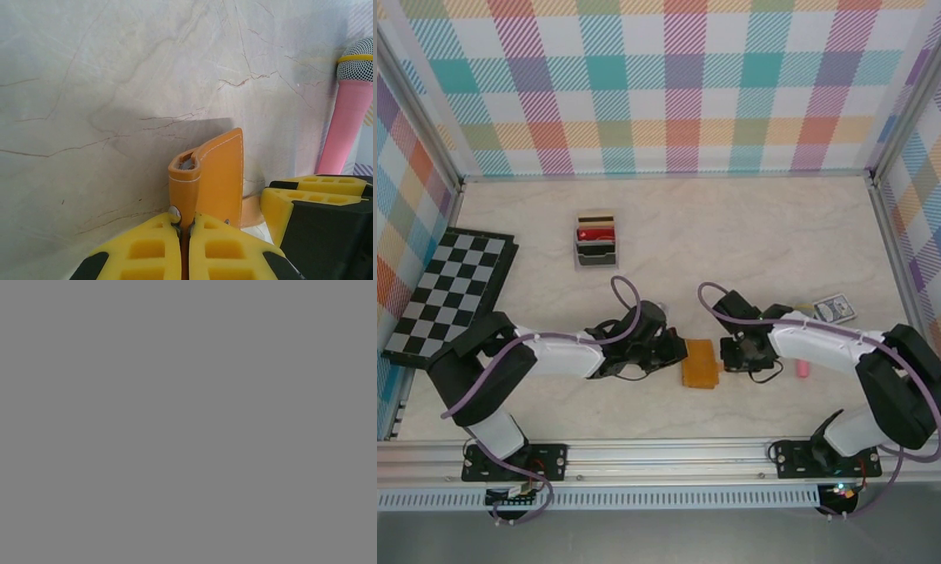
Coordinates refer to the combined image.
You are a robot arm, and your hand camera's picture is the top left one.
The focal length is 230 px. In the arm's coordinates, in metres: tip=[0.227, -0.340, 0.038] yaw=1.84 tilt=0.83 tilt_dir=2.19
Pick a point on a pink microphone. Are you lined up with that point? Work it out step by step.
Pink microphone: at (349, 117)
Spot straight below the gripper: (152, 210)
Gap right in the picture ≈ 0.248 m
Gap up in the picture ≈ 0.028 m
Picture right, in the arm's axes = (cos(yaw), sin(yaw)) = (cos(1.84), sin(1.84)) = (-0.266, 0.964)
Picture up, in the arm's axes = (-sin(yaw), cos(yaw)) = (-0.964, -0.266)
Move = gap right × picture right + gap up × picture up = 0.248 × (-0.266, 0.964) + 0.028 × (-0.964, -0.266) = (-0.093, 0.232) m
New position = tip + move = (0.227, -0.340) + (-0.093, 0.232) = (0.134, -0.108) m
Length of the move = √((-0.093)² + 0.232²) = 0.250 m
Lined up (within 0.02 m)? 0.250 ≥ 0.02, so no
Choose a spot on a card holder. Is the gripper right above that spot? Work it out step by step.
Card holder: at (217, 166)
Spot straight below the gripper: (152, 210)
Gap right in the picture ≈ 0.030 m
Gap up in the picture ≈ 0.018 m
Picture right, in the arm's axes = (cos(yaw), sin(yaw)) = (cos(1.84), sin(1.84)) = (-0.266, 0.964)
Picture up, in the arm's axes = (-sin(yaw), cos(yaw)) = (-0.964, -0.266)
Move = gap right × picture right + gap up × picture up = 0.030 × (-0.266, 0.964) + 0.018 × (-0.964, -0.266) = (-0.025, 0.024) m
New position = tip + move = (0.227, -0.340) + (-0.025, 0.024) = (0.202, -0.316) m
Length of the move = √((-0.025)² + 0.024²) = 0.035 m
Lined up (within 0.02 m)? 0.035 ≥ 0.02, so no
